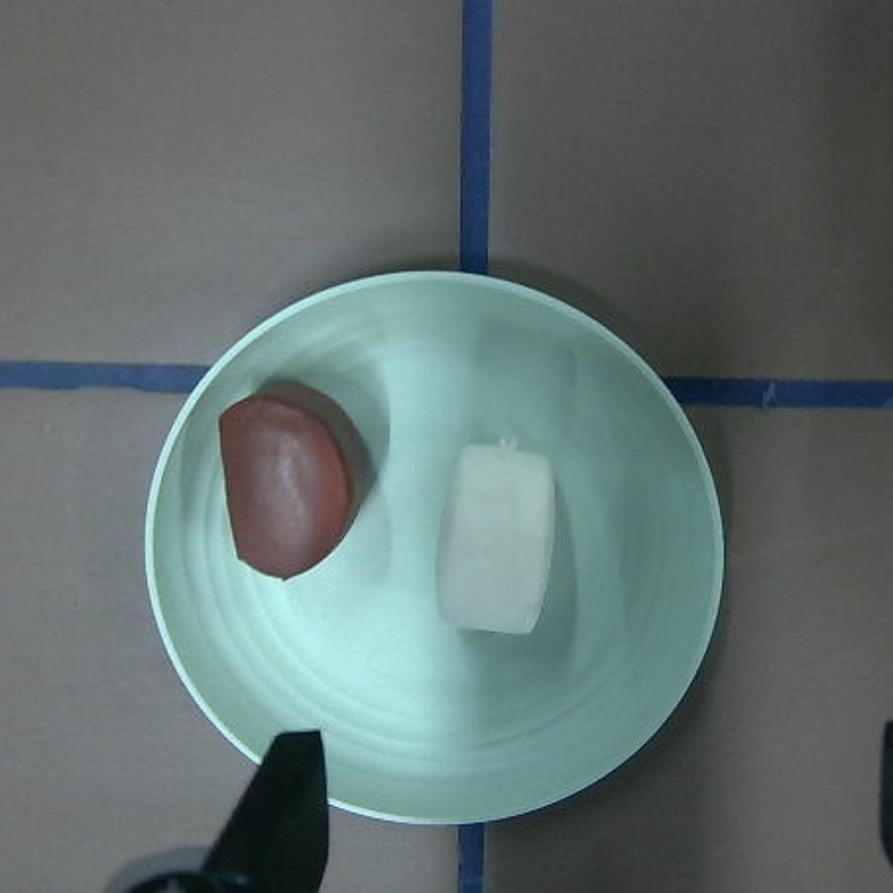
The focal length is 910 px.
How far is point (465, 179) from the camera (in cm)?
31.6
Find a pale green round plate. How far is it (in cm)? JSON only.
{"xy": [453, 726], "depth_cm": 34.9}
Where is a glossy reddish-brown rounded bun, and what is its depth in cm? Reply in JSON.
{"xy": [296, 461], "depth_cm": 29.5}
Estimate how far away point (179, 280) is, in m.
0.323
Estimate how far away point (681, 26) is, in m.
0.306
